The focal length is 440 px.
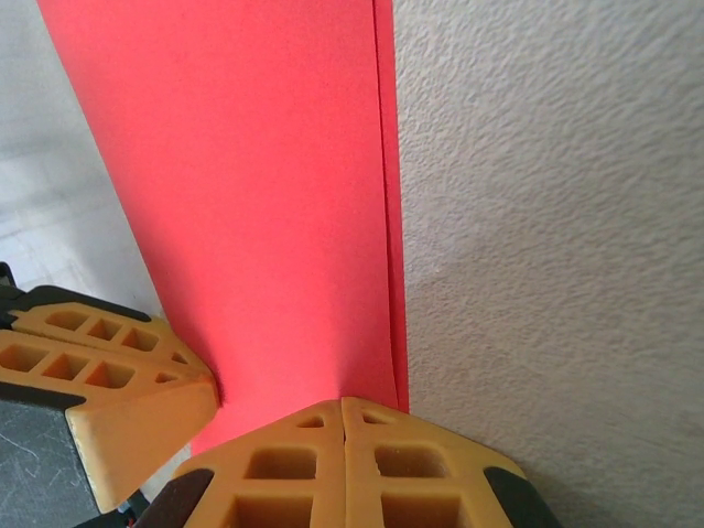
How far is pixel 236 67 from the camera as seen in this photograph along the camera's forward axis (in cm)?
7.2

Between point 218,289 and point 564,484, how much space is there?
0.09 meters

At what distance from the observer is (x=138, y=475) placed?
0.403 ft

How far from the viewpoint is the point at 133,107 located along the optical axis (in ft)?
0.34

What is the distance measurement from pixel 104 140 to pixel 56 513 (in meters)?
0.10

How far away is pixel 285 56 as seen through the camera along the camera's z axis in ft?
0.21

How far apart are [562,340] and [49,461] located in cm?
12.6

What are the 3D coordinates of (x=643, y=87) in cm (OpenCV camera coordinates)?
(2.6, -1.6, 3.8)

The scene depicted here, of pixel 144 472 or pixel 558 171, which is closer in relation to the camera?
pixel 558 171

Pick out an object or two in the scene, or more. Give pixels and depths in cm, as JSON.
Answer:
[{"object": "paper", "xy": [252, 197], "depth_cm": 8.4}]

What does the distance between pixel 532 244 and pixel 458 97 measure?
19 millimetres

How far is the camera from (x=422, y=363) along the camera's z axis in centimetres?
7.2

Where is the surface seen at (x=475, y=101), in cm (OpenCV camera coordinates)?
(1.4, -1.8, 4.9)

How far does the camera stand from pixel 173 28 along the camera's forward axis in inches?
3.12

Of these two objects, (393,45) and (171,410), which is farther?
(171,410)

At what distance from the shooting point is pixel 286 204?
78 mm

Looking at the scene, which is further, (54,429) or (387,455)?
(54,429)

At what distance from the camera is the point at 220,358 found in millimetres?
132
